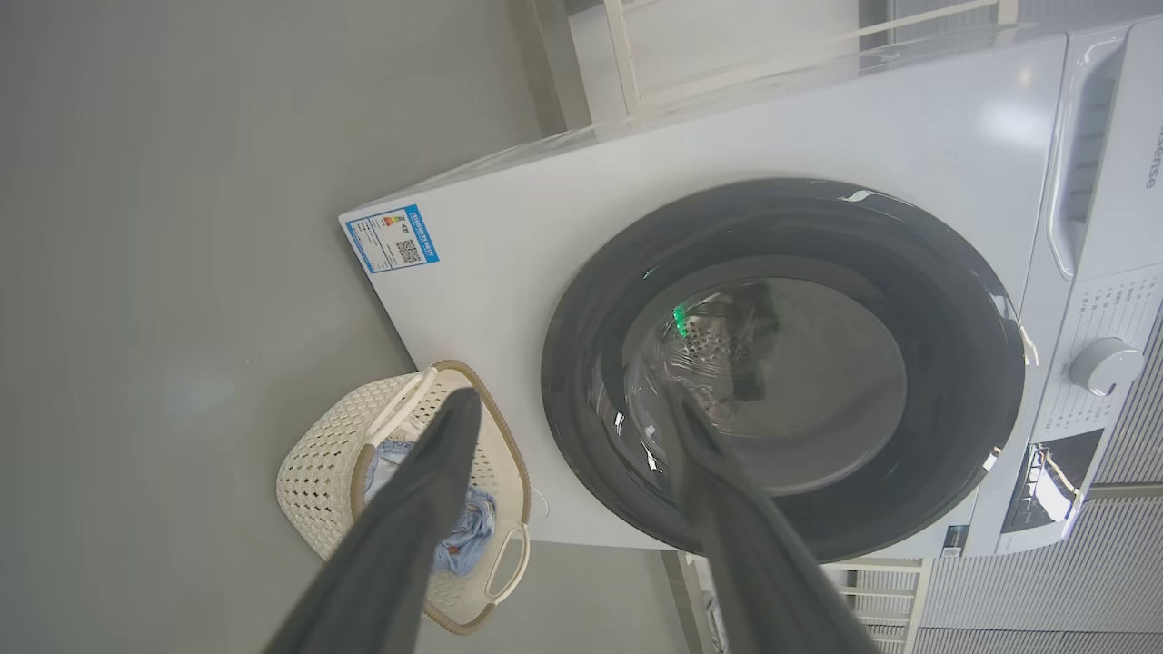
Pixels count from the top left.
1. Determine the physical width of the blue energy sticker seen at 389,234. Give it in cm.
about 6.3 cm
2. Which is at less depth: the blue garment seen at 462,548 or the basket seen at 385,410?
the basket
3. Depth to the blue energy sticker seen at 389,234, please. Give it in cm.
about 50.2 cm
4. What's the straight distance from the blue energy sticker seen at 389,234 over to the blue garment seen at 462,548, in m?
about 0.376 m
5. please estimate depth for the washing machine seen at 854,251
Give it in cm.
about 38.1 cm
